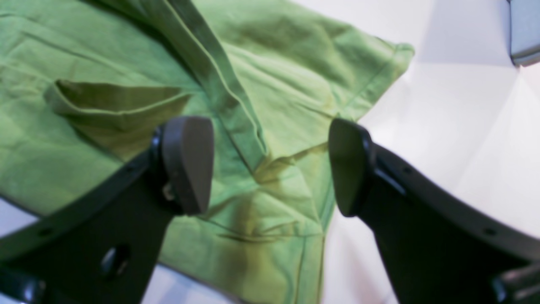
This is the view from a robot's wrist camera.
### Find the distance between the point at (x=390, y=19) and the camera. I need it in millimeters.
about 229 millimeters

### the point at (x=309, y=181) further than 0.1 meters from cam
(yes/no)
yes

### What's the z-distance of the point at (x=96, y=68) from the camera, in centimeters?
about 15.7 centimeters

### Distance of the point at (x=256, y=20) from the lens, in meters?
about 0.178 meters

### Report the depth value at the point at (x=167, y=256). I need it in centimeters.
about 15.7 centimeters

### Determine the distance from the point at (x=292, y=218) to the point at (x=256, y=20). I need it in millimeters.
about 154 millimeters

